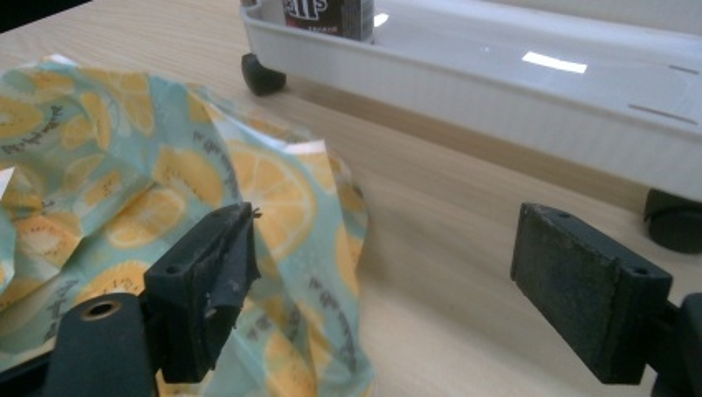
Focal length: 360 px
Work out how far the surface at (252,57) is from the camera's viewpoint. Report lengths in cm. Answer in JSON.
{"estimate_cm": 30.2}
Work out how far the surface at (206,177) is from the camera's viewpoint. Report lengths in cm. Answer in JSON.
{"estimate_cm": 16.5}
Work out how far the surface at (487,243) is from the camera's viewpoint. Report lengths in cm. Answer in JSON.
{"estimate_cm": 20.5}
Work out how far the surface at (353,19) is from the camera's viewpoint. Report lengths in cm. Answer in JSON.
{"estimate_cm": 23.7}
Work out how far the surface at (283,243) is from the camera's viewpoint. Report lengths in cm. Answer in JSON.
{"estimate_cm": 12.9}
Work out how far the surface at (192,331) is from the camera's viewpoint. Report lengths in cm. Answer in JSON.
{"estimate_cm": 6.5}
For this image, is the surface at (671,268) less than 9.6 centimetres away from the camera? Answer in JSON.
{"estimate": false}
